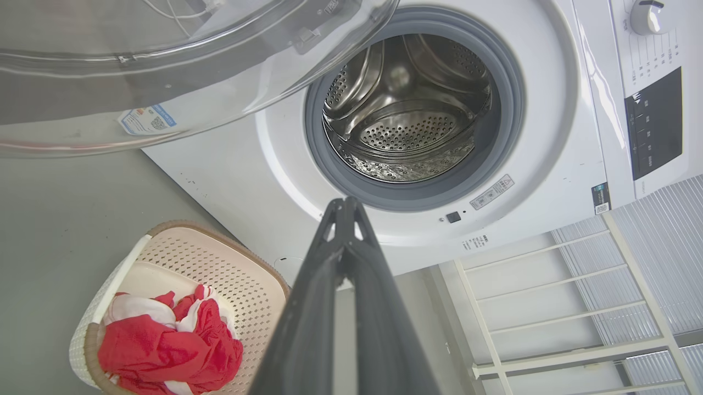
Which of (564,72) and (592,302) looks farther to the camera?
(592,302)

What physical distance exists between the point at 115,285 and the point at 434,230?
506 millimetres

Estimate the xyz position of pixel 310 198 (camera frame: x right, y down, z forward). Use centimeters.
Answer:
(-7.9, 1.8, 54.7)

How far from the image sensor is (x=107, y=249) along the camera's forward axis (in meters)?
0.430

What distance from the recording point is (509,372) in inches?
64.49

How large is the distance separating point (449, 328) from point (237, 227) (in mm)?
1715

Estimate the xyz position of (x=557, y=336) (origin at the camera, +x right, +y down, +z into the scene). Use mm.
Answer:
(1238, 872, 1548)

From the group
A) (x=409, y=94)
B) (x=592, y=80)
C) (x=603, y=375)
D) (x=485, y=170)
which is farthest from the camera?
(x=603, y=375)

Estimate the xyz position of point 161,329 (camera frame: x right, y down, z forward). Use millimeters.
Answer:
(-265, 198, 373)

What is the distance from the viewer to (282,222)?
57.8cm

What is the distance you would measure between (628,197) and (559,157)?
0.535ft

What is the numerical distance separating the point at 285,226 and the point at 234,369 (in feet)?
0.896

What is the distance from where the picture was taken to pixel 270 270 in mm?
522

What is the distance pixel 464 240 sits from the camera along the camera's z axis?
534mm

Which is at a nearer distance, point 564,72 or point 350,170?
point 564,72

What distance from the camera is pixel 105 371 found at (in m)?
0.330

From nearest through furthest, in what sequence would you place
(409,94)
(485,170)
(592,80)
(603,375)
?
(592,80) → (485,170) → (409,94) → (603,375)

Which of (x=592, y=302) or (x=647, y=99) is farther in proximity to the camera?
(x=592, y=302)

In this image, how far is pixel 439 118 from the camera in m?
0.809

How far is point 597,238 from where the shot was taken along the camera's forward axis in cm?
150.0

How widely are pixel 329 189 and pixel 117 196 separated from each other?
383mm

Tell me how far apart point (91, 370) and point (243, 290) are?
0.964 feet

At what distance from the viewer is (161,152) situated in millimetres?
514
